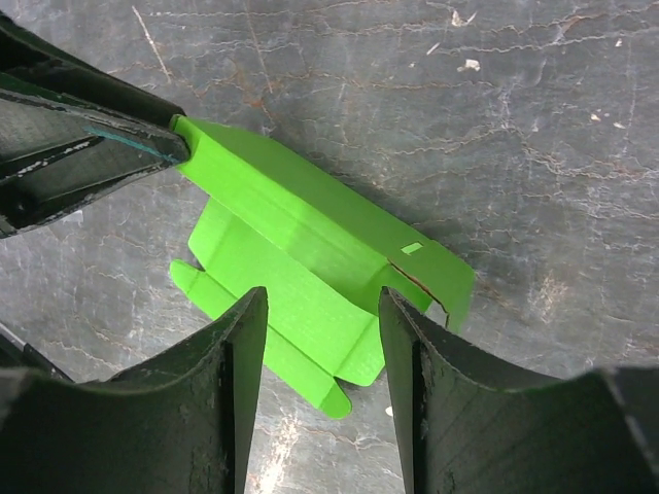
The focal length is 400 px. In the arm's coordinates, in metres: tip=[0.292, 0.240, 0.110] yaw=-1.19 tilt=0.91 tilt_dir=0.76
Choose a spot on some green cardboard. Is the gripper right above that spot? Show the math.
Green cardboard: pixel (280, 226)
Where the gripper would land: (336, 290)
Gap right in the image: about -0.026 m
Gap up in the image: about 0.026 m
Image right, in the arm's axes = (cos(yaw), sin(yaw)) = (cos(-1.19), sin(-1.19)) = (0.372, -0.928)
Image up, in the arm's axes = (-sin(yaw), cos(yaw)) = (0.928, 0.372)
Move = gap right * image right + gap up * image up = -0.026 * (0.372, -0.928) + 0.026 * (0.928, 0.372) = (0.014, 0.034) m
New position = tip + move = (0.292, 0.240) + (0.014, 0.034) = (0.306, 0.274) m
Length of the move = sqrt(0.014^2 + 0.034^2) = 0.037 m
Lined up (within 0.02 m)? 0.037 >= 0.02, so no
